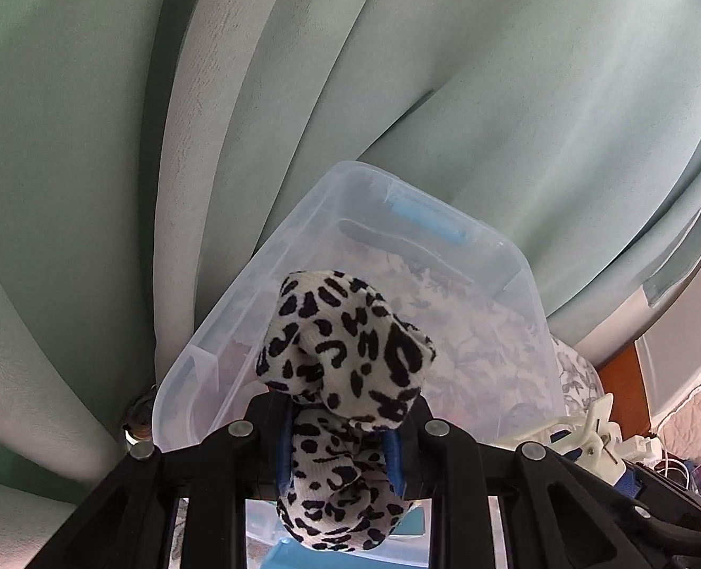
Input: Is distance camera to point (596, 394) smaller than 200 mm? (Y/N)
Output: N.
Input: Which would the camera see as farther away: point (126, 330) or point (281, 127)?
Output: Point (126, 330).
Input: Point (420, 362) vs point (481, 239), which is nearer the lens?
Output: Point (420, 362).
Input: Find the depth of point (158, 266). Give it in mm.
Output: ~221 mm.
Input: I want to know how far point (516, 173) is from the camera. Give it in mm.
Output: ~343 mm.
